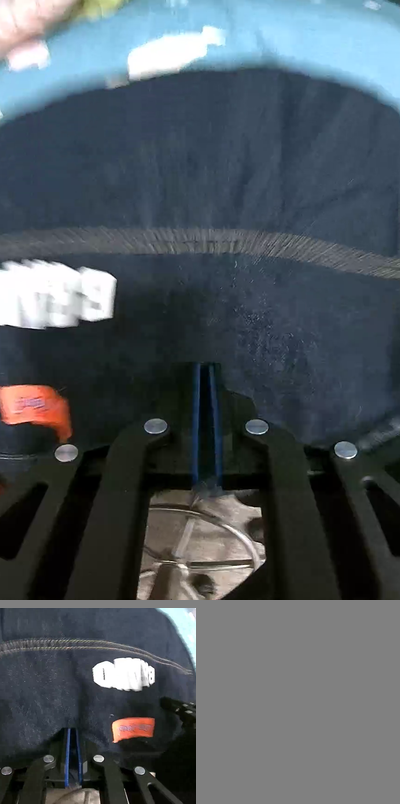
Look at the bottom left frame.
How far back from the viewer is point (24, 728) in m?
0.091

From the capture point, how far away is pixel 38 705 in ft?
0.327

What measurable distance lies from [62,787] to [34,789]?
2.1cm

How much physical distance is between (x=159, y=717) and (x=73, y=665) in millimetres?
127

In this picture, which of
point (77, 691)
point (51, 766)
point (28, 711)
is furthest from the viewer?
point (77, 691)

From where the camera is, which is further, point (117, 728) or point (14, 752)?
point (117, 728)

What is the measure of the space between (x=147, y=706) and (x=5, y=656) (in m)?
0.161

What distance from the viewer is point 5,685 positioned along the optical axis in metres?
0.086

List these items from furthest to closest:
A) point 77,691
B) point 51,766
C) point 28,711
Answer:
point 77,691 > point 28,711 > point 51,766

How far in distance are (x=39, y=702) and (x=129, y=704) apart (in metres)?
0.092

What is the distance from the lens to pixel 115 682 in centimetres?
13.4

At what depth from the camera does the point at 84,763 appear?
77mm

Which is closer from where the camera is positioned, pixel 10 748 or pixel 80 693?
pixel 10 748

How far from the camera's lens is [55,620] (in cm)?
10.7

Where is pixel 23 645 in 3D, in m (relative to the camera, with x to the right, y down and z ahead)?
(-0.062, -0.052, 0.092)

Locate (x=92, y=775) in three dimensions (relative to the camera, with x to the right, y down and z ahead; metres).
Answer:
(-0.001, 0.041, 0.070)

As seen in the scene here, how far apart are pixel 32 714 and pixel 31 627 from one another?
80 mm

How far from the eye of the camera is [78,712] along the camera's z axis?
0.116 m

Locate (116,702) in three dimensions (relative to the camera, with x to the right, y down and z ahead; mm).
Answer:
(18, -4, 134)

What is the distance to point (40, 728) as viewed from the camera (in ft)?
0.326

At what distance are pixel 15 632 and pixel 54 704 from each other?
76mm

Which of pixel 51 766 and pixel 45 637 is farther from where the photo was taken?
pixel 45 637

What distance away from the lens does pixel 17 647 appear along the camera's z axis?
0.090 metres
